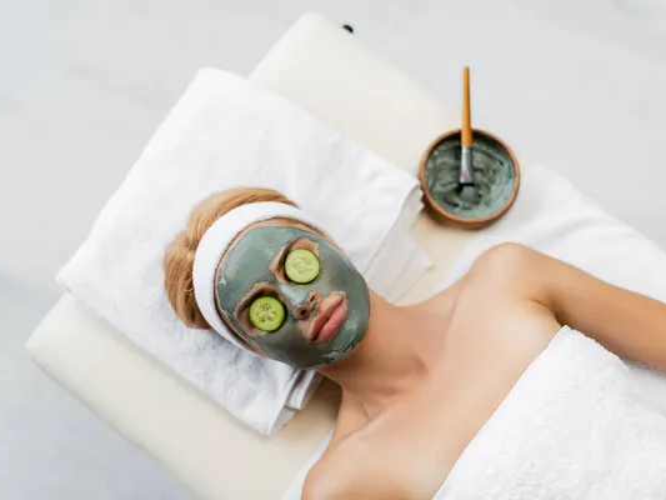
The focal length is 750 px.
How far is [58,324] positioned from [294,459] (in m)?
0.52

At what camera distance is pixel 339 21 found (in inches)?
83.2

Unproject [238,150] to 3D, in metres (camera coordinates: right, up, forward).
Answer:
(-0.18, 0.19, 1.41)

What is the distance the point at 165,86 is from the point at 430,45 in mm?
743

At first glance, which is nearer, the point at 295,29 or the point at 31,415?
the point at 295,29

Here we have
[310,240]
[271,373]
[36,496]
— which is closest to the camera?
[310,240]

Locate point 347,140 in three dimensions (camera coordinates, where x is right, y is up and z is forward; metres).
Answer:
(0.03, 0.21, 1.43)

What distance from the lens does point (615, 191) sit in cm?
195

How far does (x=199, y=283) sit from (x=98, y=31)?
4.15ft

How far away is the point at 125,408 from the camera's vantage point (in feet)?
4.65

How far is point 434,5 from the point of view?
2.09 m

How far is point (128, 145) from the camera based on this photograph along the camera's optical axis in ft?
6.84

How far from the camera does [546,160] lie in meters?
1.98

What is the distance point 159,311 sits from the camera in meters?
1.38

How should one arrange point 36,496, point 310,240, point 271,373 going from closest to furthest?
point 310,240, point 271,373, point 36,496

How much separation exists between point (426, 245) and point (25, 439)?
1200 millimetres

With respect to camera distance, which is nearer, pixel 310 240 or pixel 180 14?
pixel 310 240

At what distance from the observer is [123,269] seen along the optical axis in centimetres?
139

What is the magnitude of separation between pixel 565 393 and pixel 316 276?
43 cm

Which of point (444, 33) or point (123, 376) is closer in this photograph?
point (123, 376)

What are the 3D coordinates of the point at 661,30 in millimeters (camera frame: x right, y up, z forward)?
(882, 588, 2013)

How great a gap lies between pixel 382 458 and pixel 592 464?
32 centimetres

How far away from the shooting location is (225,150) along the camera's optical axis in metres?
1.41
